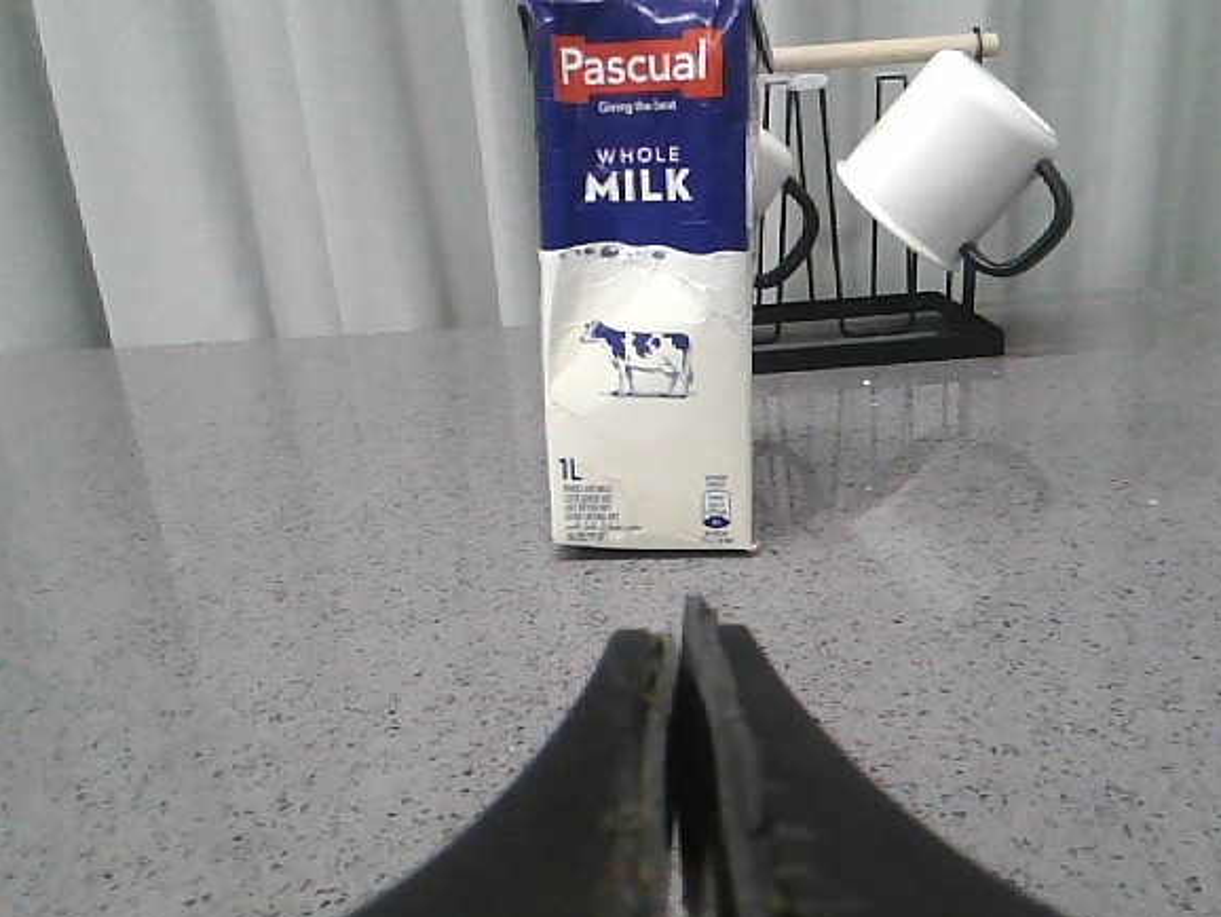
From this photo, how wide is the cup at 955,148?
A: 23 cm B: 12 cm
B
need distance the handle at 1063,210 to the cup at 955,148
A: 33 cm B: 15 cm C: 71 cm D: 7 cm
D
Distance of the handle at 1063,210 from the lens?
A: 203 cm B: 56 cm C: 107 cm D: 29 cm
B
